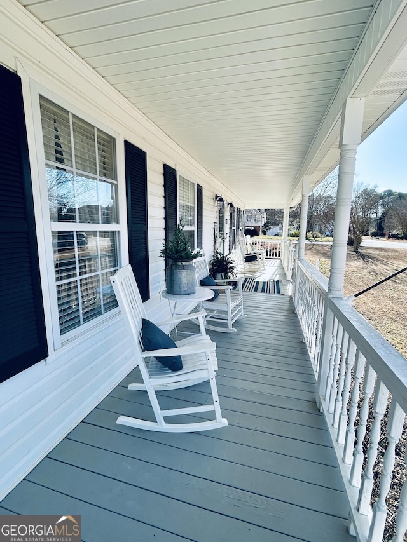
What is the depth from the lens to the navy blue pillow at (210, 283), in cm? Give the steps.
Edges: (204, 277), (216, 299)
True size parallel to the image plane ≈ 36.8 cm
Apparent size = √((216 - 204)² + (299 - 277)²) = 25 px
Focal length ≈ 250 px
Distance = focal length × true size / apparent size = 250 × 36.8 / 25 = 368.0 cm
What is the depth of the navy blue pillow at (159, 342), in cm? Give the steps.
Edges: (142, 318), (180, 370)
True size parallel to the image plane ≈ 45.5 cm
Apparent size = √((180 - 142)² + (370 - 318)²) = 64 px
Distance = focal length × true size / apparent size = 250 × 45.5 / 64 = 177.7 cm
